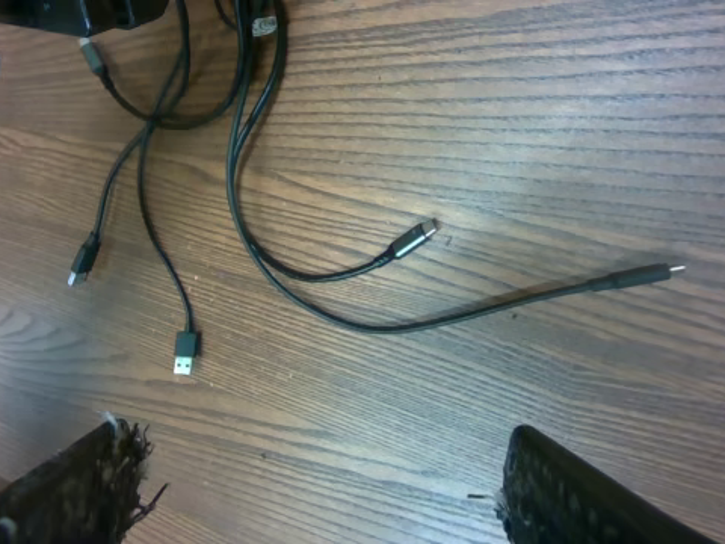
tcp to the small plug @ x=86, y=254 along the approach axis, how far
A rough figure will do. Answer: approx. 29 centimetres
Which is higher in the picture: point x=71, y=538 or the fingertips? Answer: the fingertips
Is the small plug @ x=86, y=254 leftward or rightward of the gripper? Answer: left
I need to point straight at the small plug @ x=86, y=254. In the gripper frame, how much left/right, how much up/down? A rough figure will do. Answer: 20 centimetres to the left, then 8 centimetres down
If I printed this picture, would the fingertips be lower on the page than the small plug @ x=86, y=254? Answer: yes
